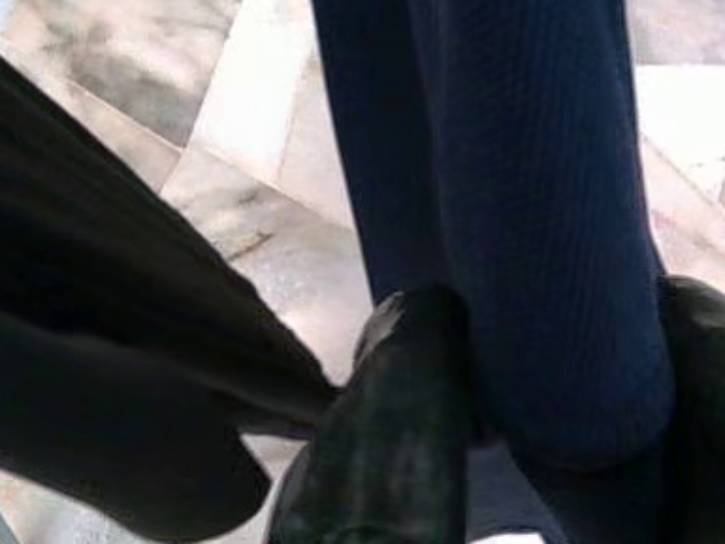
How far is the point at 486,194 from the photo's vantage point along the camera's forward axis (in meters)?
0.064

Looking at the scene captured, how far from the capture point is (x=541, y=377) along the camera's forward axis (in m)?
0.066

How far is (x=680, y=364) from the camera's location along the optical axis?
0.224ft

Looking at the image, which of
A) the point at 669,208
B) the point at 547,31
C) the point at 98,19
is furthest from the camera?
the point at 98,19

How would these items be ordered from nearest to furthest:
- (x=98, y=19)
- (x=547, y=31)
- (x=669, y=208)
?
(x=547, y=31) → (x=669, y=208) → (x=98, y=19)

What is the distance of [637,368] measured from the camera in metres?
0.065

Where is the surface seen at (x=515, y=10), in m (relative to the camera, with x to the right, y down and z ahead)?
(0.012, -0.020, 0.059)

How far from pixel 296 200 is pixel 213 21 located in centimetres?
30.1

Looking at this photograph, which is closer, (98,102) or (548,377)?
(548,377)

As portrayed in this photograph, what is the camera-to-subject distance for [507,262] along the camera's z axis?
6.5cm

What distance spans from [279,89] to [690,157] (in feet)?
1.599

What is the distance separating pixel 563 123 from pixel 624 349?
0.065ft

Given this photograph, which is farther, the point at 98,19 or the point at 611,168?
the point at 98,19

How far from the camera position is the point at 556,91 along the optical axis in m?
0.060

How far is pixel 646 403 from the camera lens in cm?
6.5

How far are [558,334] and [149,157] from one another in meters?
0.952

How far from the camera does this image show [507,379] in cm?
6.8

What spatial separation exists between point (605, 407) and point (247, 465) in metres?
0.237

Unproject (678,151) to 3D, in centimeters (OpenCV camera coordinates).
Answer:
(34.1, -13.0, 80.8)

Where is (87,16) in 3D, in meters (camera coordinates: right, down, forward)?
(-0.362, -0.339, 1.089)

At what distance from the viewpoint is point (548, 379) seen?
65 millimetres

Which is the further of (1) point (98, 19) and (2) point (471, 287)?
(1) point (98, 19)
